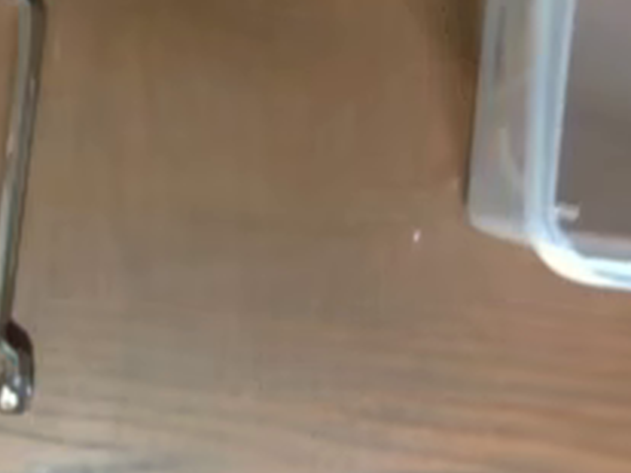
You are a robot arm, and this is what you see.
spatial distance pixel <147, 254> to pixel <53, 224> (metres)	0.035
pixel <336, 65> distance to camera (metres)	0.347
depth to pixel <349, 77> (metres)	0.348
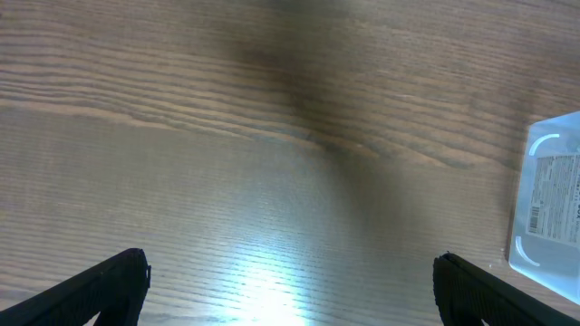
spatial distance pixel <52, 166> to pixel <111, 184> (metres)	0.063
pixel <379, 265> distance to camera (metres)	0.313
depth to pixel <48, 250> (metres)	0.298
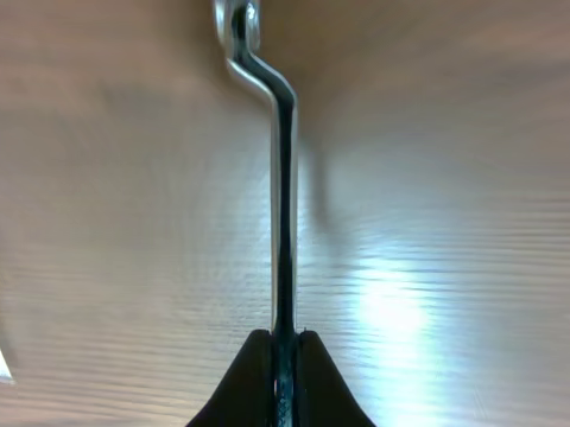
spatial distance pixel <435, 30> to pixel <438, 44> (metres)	0.005
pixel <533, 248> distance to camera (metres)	0.165
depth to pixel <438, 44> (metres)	0.136
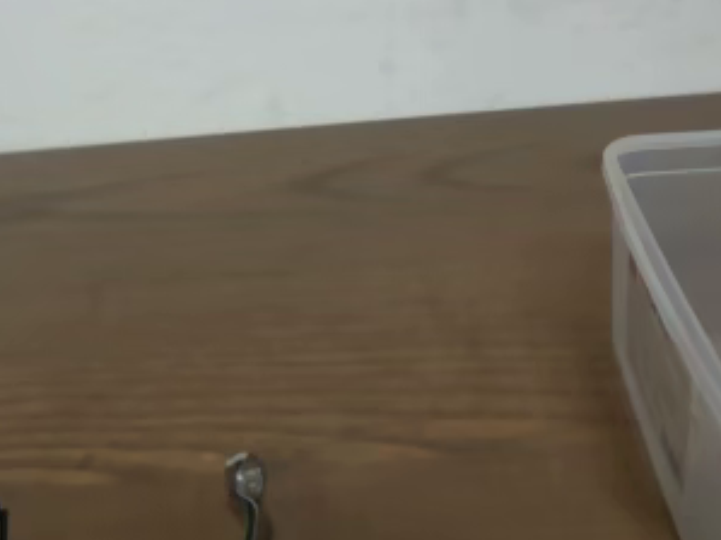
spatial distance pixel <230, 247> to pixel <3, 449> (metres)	0.177
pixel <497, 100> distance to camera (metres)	0.598
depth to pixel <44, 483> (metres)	0.334
